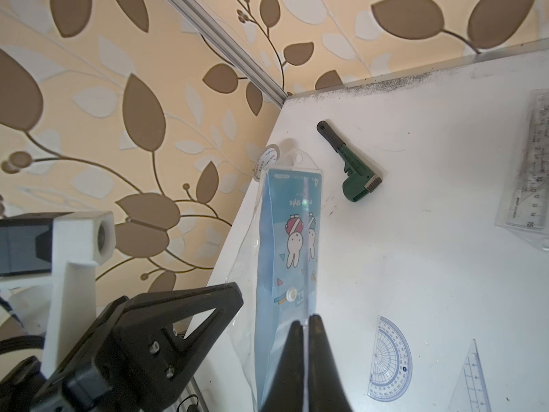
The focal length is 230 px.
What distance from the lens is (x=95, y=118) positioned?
1.722 ft

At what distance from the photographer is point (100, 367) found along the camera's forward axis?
0.148m

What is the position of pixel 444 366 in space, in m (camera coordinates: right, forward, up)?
(0.188, 0.235, -0.164)

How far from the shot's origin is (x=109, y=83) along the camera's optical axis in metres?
0.527

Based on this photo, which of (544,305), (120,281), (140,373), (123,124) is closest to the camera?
(140,373)

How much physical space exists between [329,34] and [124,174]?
0.528m

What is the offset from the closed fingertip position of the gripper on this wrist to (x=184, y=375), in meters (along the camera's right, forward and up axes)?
(-0.076, 0.082, -0.065)

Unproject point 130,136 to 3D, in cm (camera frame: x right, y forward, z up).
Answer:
(-32.0, 56.2, 14.8)

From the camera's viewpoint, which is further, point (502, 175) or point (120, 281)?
point (120, 281)

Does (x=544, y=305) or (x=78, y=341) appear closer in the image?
(x=78, y=341)

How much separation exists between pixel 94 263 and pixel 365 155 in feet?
1.269

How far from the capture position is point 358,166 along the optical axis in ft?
1.267

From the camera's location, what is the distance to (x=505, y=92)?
0.269 m

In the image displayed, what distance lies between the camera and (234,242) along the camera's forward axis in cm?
63.1

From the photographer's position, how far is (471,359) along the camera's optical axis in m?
0.221

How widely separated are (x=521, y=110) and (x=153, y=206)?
28.10 inches

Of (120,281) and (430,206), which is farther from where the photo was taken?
(120,281)

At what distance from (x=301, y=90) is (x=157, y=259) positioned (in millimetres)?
575

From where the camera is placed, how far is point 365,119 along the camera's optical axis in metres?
0.429

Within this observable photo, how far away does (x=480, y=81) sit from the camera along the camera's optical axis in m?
0.296

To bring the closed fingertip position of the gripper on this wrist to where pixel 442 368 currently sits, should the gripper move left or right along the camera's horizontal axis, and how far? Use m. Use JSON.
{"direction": "right", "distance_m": 0.174}

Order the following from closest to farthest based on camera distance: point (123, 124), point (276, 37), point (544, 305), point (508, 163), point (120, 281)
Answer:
1. point (544, 305)
2. point (508, 163)
3. point (276, 37)
4. point (123, 124)
5. point (120, 281)

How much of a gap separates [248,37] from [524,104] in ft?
1.814

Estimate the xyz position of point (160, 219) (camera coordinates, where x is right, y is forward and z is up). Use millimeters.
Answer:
(-286, 628, -31)

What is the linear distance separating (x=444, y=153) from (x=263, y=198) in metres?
0.290

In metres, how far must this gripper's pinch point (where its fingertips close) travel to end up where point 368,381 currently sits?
0.273

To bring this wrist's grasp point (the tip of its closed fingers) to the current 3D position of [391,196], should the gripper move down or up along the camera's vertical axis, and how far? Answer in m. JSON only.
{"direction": "up", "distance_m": 0.062}
